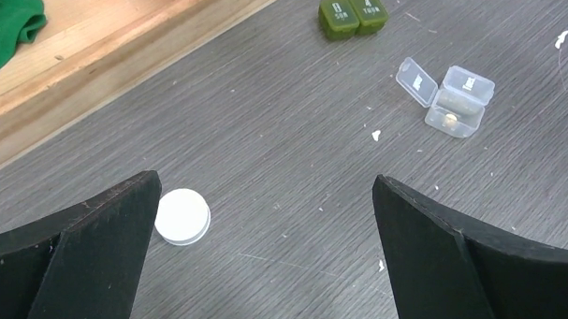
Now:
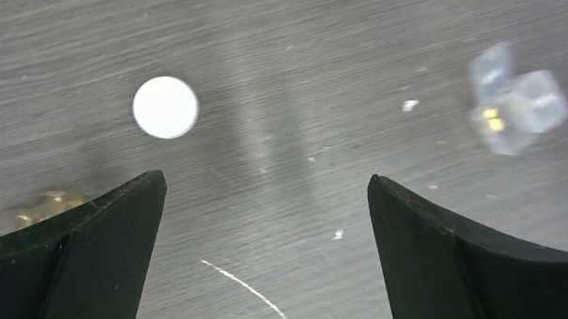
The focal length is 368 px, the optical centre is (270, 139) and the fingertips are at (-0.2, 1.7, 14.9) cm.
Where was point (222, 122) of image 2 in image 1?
[232, 211]
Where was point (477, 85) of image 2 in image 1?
[416, 97]
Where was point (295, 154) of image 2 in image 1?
[304, 212]
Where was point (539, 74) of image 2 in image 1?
[454, 67]
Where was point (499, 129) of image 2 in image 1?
[456, 119]
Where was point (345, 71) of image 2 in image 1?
[313, 133]
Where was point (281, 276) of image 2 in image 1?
out of view
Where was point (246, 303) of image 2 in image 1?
out of view
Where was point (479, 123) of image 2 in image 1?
[438, 121]
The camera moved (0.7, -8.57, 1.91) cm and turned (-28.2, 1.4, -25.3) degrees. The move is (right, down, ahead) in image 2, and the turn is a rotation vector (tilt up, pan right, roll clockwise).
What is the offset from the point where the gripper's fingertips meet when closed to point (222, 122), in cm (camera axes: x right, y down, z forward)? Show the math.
In image 1: (232, 211)
Lens distortion: small
With the camera's turn undone = (232, 211) rotated by (28.2, -1.4, 25.3) degrees = (234, 5)
Shift in y = 5 - 122 = -117 px
Pixels from centre = 5 - 139 = -134 px
Depth = (focal length * move down - pixels from centre * move ahead) / shift = (368 * (-8.57) - (-134) * 1.91) / (-117) = (-3153.76 - (-255.94)) / (-117) = -2897.82 / (-117) = 24.8 cm
Right of the camera = (x - centre x) * depth / focal length = (222 - 270) * 24.8 / 368 = -3.2 cm
Down from the camera = (y - centre y) * depth / focal length = (122 - 139) * 24.8 / 368 = -1.1 cm
From the fingertips = (right, down, depth) - fingertips = (-3.2, -1.1, 24.8) - (-0.2, 1.7, 14.9) = (-3.0, -2.8, 9.9) cm
Would closing now pinch that exact spot? no
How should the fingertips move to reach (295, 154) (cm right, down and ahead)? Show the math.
In image 1: (304, 212)
Lens distortion: small
With the camera's turn undone = (304, 212) rotated by (28.2, -1.4, 25.3) degrees = (301, 39)
Shift in y = 39 - 154 = -115 px
Pixels from centre = 39 - 139 = -100 px
Depth = (focal length * move down - pixels from centre * move ahead) / shift = (368 * (-8.57) - (-100) * 1.91) / (-115) = (-3153.76 - (-191)) / (-115) = -2962.76 / (-115) = 25.8 cm
Right of the camera = (x - centre x) * depth / focal length = (295 - 270) * 25.8 / 368 = 1.8 cm
Down from the camera = (y - centre y) * depth / focal length = (154 - 139) * 25.8 / 368 = 1.1 cm
From the fingertips = (right, down, depth) - fingertips = (1.8, 1.1, 25.8) - (-0.2, 1.7, 14.9) = (2.0, -0.6, 10.9) cm
Would closing now pinch that exact spot? no
